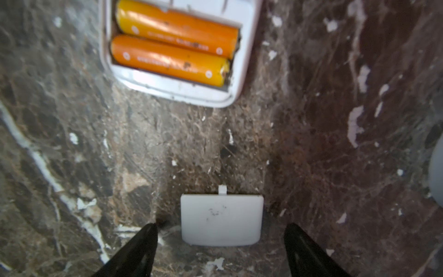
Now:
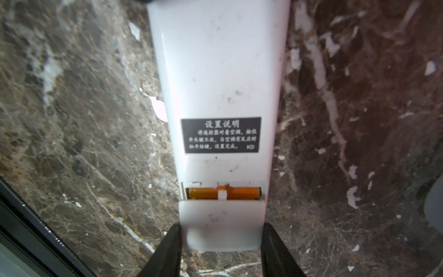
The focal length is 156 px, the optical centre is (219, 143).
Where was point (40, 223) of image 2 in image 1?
out of view
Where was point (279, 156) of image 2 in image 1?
[274, 18]
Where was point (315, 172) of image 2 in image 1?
[316, 64]
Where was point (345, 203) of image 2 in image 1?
[344, 135]
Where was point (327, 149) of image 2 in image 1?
[340, 24]
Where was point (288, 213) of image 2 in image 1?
[268, 135]
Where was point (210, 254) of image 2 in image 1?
[140, 197]
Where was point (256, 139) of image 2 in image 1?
out of view
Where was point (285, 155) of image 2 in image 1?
[283, 18]
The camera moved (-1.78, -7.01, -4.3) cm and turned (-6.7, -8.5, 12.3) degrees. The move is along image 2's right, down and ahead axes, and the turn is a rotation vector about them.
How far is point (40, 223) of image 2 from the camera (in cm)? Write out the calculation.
Same point in image 1: out of view, so can't triangulate
Estimated depth: about 13.3 cm
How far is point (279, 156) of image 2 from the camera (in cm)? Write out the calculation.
Same point in image 1: (274, 18)
Lens distortion: small, but non-square pixels can throw off triangulation
Estimated depth: about 10.0 cm
